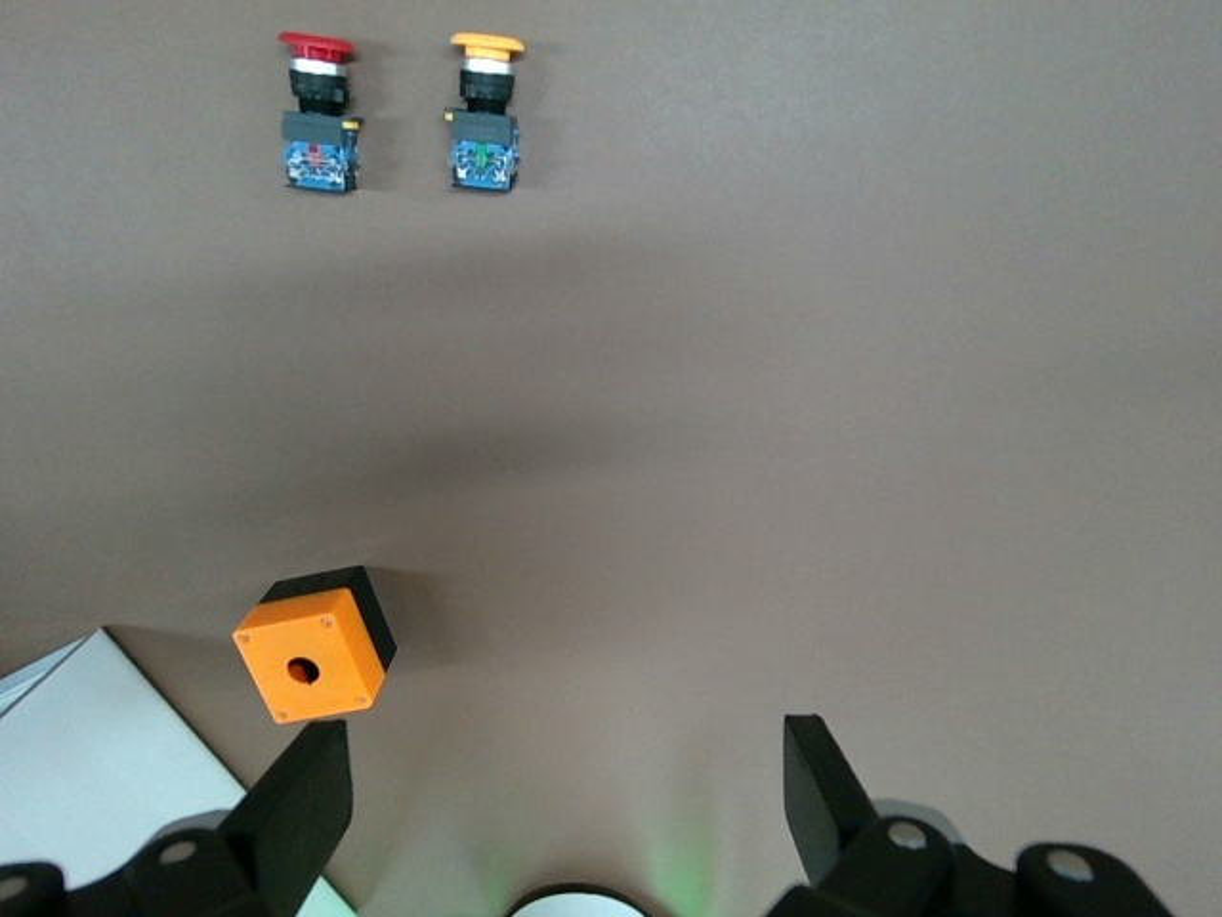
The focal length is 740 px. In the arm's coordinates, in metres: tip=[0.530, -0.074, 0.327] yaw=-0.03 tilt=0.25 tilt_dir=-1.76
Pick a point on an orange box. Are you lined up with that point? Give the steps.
Orange box: pixel (312, 639)
Going straight down, the gripper lands at: (613, 367)
Gap right in the picture ≈ -0.198 m
Gap up in the picture ≈ -0.166 m
Picture right, in the arm's axes = (cos(yaw), sin(yaw)) = (cos(-0.03), sin(-0.03)) = (1.000, -0.030)
Picture up, in the arm's axes = (-sin(yaw), cos(yaw)) = (0.030, 1.000)
Move = gap right × picture right + gap up × picture up = -0.198 × (1.000, -0.030) + (-0.166) × (0.030, 1.000) = (-0.203, -0.160) m
Goal = tip + move = (0.530, -0.074) + (-0.203, -0.160) = (0.327, -0.234) m
Length of the move = √((-0.203)² + (-0.160)²) = 0.258 m
Lined up (within 0.02 m)? 0.258 ≥ 0.02, so no
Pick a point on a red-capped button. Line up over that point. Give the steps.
Red-capped button: pixel (316, 115)
Going straight down, the gripper lands at: (613, 367)
Gap right in the picture ≈ -0.160 m
Gap up in the picture ≈ 0.149 m
Picture right, in the arm's axes = (cos(yaw), sin(yaw)) = (cos(-0.03), sin(-0.03)) = (1.000, -0.030)
Picture up, in the arm's axes = (-sin(yaw), cos(yaw)) = (0.030, 1.000)
Move = gap right × picture right + gap up × picture up = -0.160 × (1.000, -0.030) + 0.149 × (0.030, 1.000) = (-0.156, 0.154) m
Goal = tip + move = (0.530, -0.074) + (-0.156, 0.154) = (0.374, 0.080) m
Length of the move = √((-0.156)² + 0.154²) = 0.219 m
Lined up before moving (within 0.02 m)? 0.219 ≥ 0.02, so no
